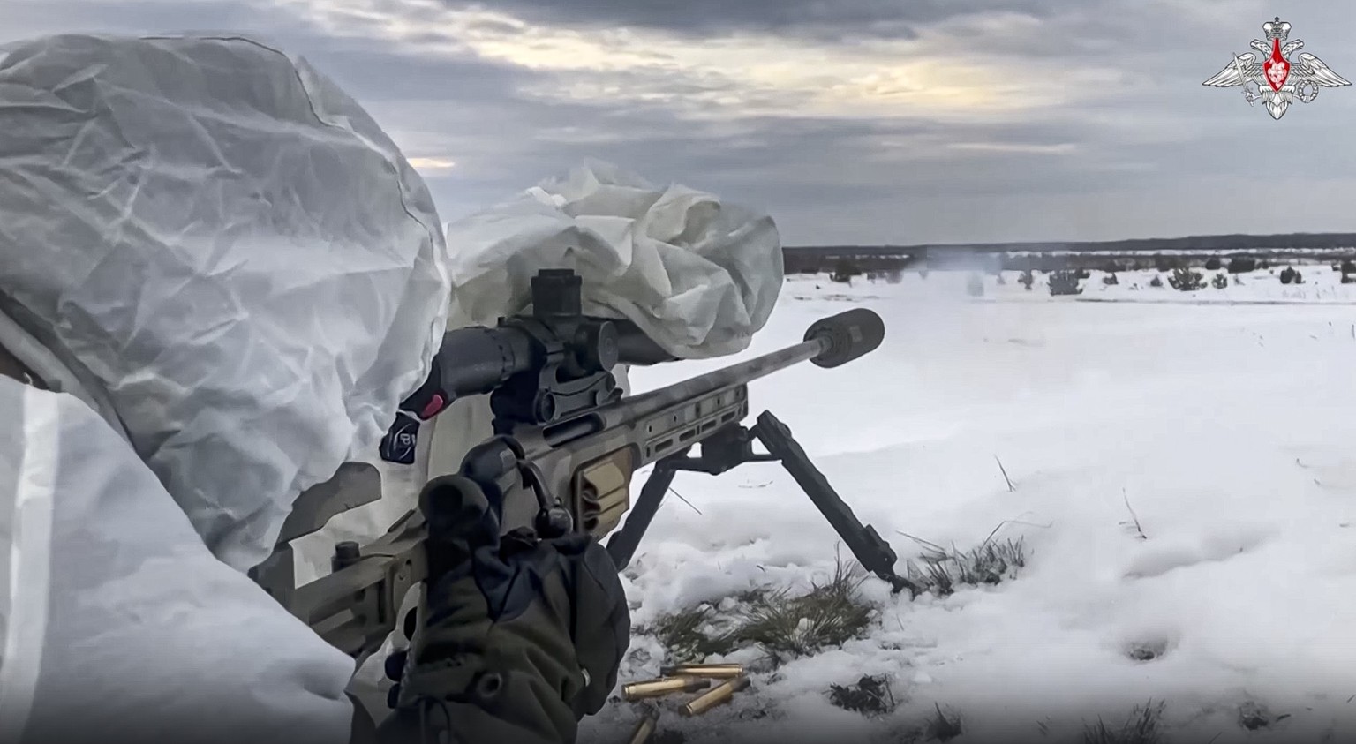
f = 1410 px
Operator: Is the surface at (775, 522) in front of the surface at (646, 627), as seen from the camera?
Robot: no
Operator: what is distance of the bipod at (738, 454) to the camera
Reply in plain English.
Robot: Its depth is about 1.5 metres.
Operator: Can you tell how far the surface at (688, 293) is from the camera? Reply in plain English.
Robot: Roughly 1.2 metres from the viewpoint.
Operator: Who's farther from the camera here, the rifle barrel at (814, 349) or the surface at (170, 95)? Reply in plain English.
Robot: My answer is the rifle barrel at (814, 349).
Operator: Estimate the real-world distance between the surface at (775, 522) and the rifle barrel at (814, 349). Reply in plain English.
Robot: Around 0.3 metres.
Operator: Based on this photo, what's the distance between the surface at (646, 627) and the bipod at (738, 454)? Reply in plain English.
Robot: About 0.2 metres apart.
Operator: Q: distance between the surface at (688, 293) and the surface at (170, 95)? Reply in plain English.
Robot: About 0.5 metres apart.
